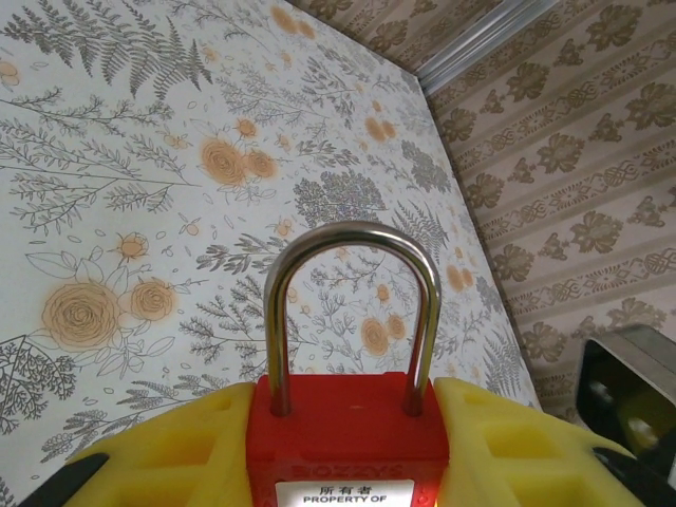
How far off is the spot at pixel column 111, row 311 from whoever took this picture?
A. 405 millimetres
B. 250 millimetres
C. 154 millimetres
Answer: B.
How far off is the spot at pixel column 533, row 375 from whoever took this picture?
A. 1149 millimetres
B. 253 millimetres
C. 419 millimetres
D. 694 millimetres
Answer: D.
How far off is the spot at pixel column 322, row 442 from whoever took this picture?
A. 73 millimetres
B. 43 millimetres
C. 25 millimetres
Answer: A.
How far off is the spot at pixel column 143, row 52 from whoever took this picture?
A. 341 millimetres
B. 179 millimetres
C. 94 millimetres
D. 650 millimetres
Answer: A.
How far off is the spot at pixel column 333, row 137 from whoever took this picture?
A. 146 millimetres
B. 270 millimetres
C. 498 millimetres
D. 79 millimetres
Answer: C.
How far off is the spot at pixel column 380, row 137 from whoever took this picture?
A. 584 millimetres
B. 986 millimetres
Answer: A.
